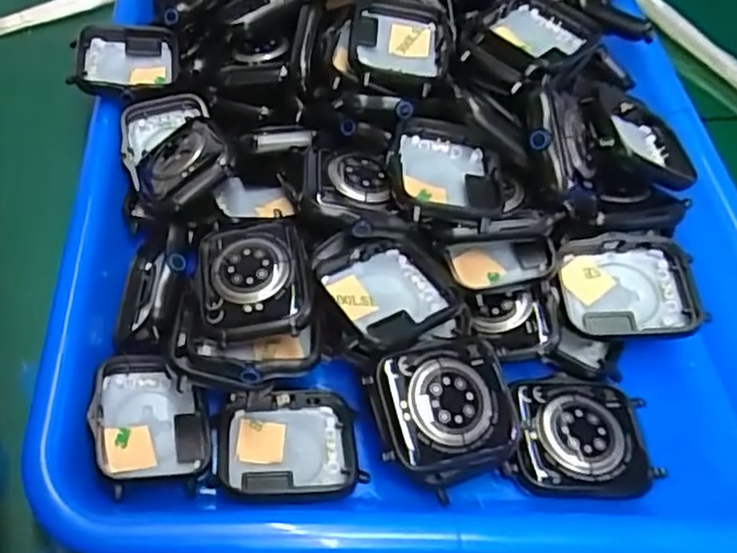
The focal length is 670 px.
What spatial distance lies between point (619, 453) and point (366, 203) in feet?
0.37

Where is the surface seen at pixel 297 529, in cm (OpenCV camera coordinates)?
(-2.1, 7.1, 19.7)

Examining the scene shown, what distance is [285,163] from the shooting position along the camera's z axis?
0.843 feet

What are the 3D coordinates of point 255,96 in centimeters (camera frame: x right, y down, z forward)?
(-4.8, -7.6, 27.3)

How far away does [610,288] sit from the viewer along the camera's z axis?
10.36 inches

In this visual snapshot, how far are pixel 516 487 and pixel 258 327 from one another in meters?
0.10

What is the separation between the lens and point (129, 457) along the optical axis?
213 mm

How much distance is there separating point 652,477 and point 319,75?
6.97 inches

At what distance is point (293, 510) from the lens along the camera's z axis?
0.659ft

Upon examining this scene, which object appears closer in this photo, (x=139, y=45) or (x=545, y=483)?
(x=545, y=483)

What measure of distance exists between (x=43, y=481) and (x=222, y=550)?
0.06 meters

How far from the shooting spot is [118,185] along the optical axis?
259 millimetres

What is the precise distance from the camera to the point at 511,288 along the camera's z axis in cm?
24.6

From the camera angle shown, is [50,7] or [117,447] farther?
[50,7]

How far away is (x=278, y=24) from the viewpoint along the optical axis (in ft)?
0.91

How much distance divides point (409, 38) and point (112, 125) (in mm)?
127

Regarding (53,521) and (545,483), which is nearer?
(53,521)

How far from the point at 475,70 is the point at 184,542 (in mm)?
191

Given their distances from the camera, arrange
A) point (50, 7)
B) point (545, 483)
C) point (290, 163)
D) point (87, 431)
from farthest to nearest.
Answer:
point (50, 7)
point (290, 163)
point (545, 483)
point (87, 431)

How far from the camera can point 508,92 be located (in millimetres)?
256

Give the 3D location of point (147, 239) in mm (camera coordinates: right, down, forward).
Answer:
(-87, -14, 253)

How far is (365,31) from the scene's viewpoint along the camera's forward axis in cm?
26.1

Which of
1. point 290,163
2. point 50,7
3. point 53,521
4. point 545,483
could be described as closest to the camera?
point 53,521
